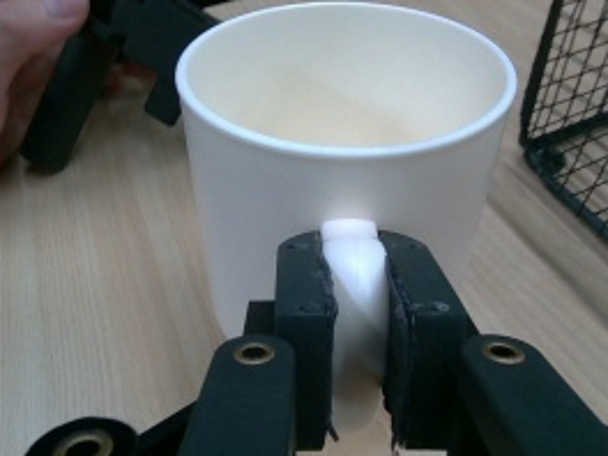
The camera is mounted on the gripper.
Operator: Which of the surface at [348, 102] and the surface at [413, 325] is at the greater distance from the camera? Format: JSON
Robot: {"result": "surface at [348, 102]"}
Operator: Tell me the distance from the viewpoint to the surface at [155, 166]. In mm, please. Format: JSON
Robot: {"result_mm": 274}
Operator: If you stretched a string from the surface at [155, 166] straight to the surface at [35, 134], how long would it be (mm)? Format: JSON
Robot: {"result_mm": 62}
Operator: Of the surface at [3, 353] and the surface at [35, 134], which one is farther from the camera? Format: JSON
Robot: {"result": "surface at [35, 134]"}
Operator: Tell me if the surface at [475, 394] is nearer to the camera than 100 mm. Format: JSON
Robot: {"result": true}
